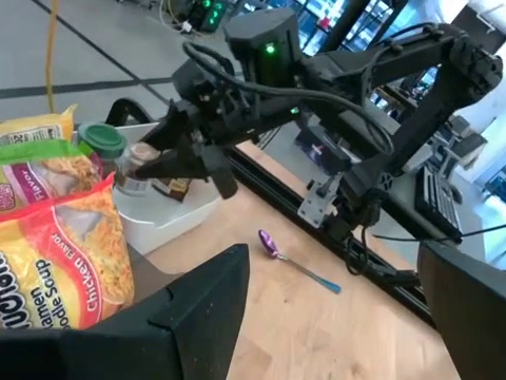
Q: How much should the hand move in the plane at right angles to the fingers to point right at the noodle packet @ (47, 278)? A rough figure will do.
A: Left 19 centimetres; down 8 centimetres
Q: How far forward until the jaws are level with the bag @ (47, 127)? A rough figure will do.
A: Approximately 18 centimetres
Q: Lateral shift needed to align the end effector with the jar @ (141, 153)? A rough figure will do.
A: Left 19 centimetres
Q: Should the hand be moved left or right to match up with the bag @ (47, 127)?
A: Left
Q: Estimate depth: the jar @ (141, 153). A rough figure will do.
A: Approximately 39 centimetres
Q: how far do the fingers have to go forward to get to the noodle packet @ (47, 278)
A rough figure will do.
A: Approximately 10 centimetres
